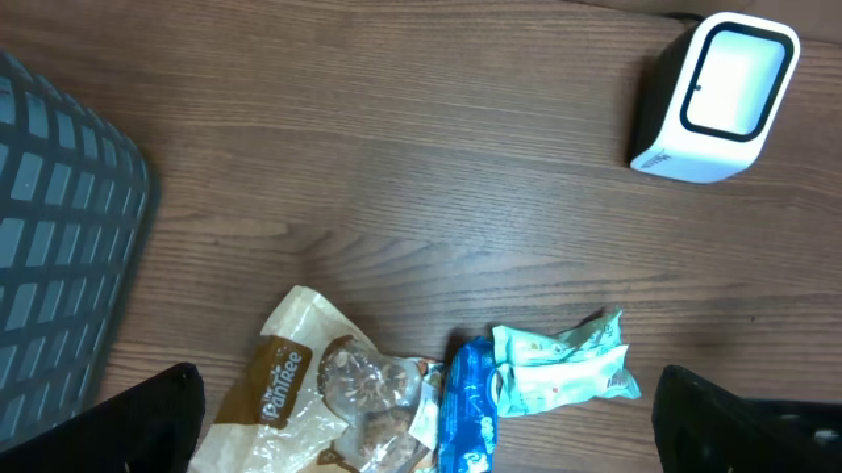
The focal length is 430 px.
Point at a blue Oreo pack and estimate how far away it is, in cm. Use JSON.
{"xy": [469, 406], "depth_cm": 35.0}
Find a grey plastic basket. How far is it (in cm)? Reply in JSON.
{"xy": [76, 179], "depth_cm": 26.8}
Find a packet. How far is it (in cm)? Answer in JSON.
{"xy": [329, 411], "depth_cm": 34.9}
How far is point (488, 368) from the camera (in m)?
0.35
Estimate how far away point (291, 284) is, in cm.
39.1
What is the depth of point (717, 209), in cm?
41.6
